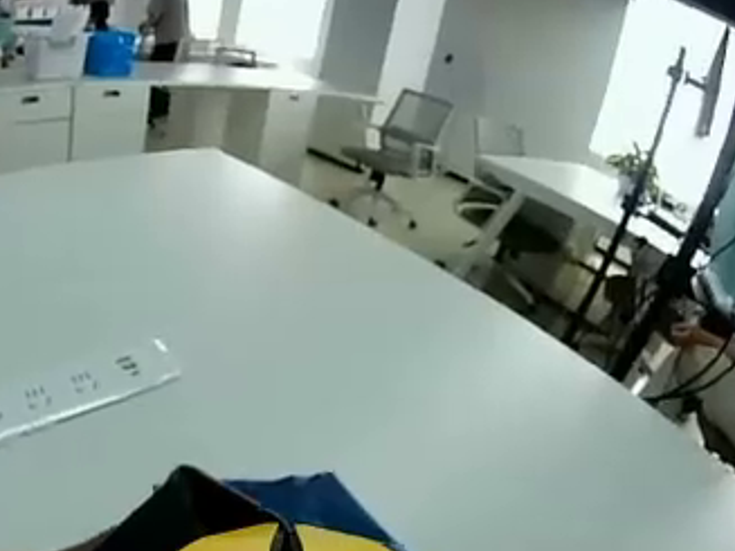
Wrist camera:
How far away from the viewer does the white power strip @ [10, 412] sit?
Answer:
0.27 metres.
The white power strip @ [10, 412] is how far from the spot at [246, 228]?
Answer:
0.44 metres.
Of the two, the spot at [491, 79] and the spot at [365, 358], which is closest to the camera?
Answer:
The spot at [365, 358].
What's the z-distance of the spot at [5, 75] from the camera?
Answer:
1.83 metres.
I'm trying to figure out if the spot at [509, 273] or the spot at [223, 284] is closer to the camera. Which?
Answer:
The spot at [223, 284].
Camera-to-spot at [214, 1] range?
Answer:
5.86 metres.
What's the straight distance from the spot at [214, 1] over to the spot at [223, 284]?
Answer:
6.97 metres.
